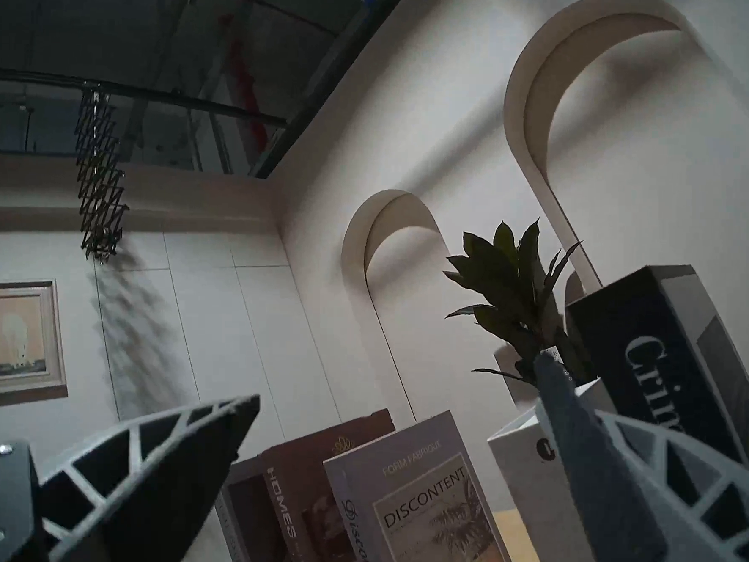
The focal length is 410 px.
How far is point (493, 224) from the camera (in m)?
1.777
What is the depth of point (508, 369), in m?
1.720
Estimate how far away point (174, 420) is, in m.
0.085
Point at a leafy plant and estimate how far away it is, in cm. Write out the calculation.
Position in the image: (504, 271)
Opposite edges: (507, 226), (524, 381)
Apparent size = √((524 − 507)² + (381 − 226)²) = 156 px
Physical size ≈ 59.4 cm
Distance = focal length × physical size ÷ apparent size = 410 × 59.4 ÷ 156 = 156.1 cm
